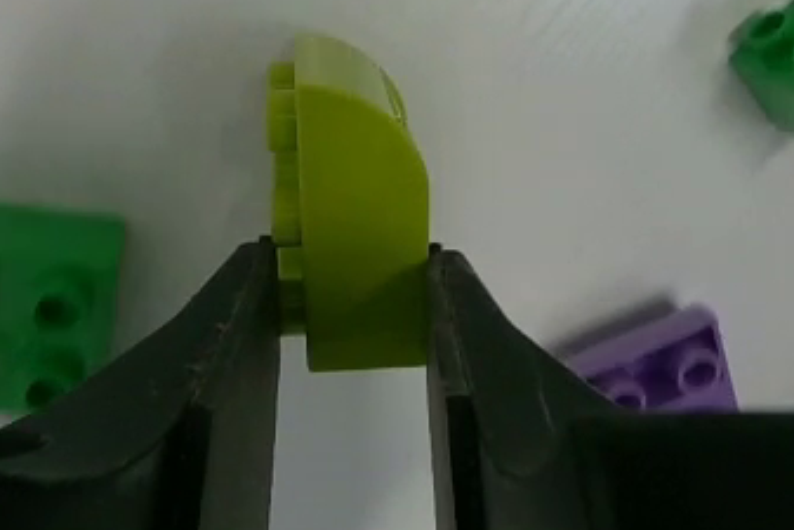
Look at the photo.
**Ignore everything else; how wide is the lime-green lego at pixel 349,173 in centimetres? Number only.**
2.4

**Judging from the image, how far is the lime-green lego at pixel 349,173 from the olive-green lego at pixel 15,281 in centimetres? Number only.**
5.9

**What is the length of the lime-green lego at pixel 349,173 at its widest or tallest, whichever is longer in centimetres? Number only.**
5.3

